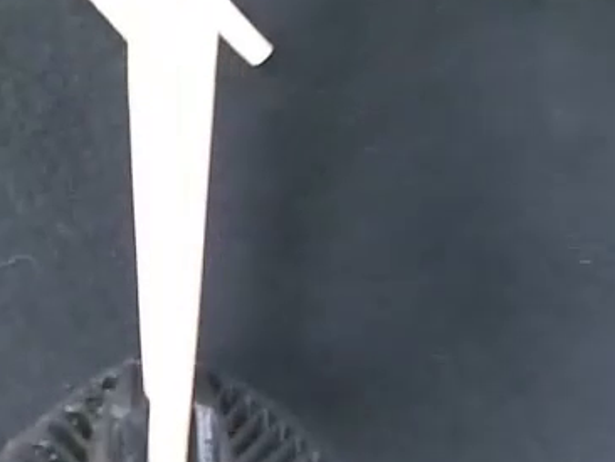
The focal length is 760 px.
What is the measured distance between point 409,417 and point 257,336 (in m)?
0.045

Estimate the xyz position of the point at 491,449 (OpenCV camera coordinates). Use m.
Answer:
(0.046, 0.055, 0.196)

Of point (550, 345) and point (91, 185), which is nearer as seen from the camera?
point (91, 185)

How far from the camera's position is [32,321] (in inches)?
5.90

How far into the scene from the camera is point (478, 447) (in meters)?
0.195

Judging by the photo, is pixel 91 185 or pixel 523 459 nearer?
pixel 91 185

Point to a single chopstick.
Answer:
(172, 147)

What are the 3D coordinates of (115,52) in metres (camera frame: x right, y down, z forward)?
(-0.037, -0.034, 0.147)

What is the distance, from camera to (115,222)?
0.152m

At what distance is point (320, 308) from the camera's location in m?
0.173

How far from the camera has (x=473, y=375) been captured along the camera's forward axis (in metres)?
0.190

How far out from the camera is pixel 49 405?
15.4cm

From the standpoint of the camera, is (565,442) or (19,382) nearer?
(19,382)

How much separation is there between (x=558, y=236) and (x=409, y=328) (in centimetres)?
4.3

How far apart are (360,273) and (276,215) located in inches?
0.96

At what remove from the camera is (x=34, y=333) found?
5.92 inches

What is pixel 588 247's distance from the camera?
0.194 metres

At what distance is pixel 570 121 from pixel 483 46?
0.095ft
